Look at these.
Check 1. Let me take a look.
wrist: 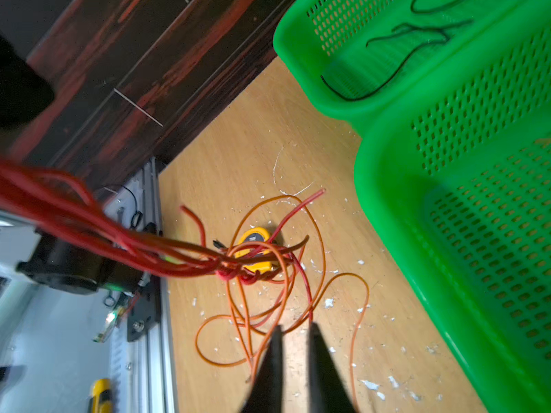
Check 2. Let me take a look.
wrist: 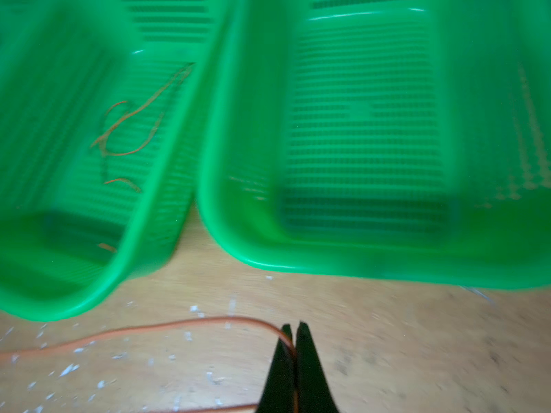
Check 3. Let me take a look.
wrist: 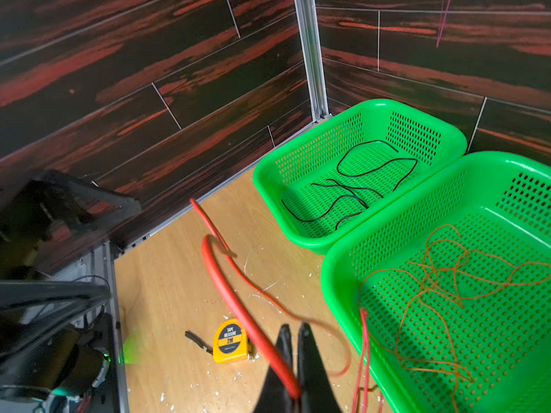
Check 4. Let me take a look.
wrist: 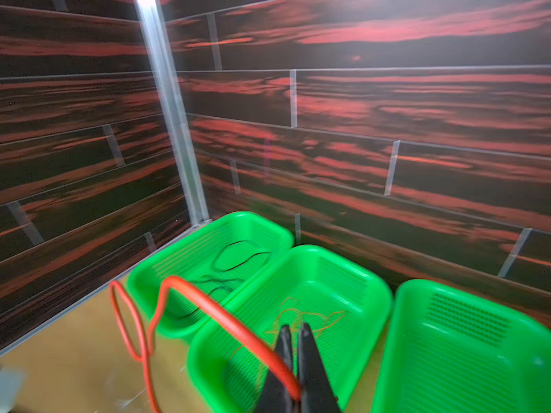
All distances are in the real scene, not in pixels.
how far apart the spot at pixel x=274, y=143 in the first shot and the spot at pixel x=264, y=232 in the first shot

Around 6.4 inches.

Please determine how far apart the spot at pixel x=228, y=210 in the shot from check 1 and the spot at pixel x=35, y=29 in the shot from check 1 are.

Just about 17.6 inches.

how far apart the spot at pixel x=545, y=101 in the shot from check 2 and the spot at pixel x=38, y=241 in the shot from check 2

About 20.5 inches, straight-line.

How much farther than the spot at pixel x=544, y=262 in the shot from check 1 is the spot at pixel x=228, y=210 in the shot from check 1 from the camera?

Around 9.4 inches deeper.

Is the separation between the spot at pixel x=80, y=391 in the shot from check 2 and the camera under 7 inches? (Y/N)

N

